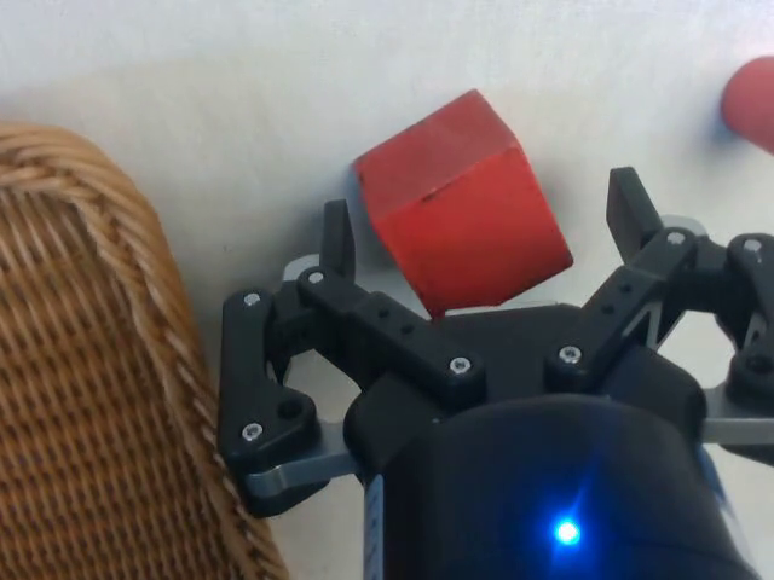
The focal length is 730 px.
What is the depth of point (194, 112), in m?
0.234
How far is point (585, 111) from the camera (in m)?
0.257
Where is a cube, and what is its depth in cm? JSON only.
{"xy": [466, 206], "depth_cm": 21.5}
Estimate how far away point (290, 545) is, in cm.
35.0
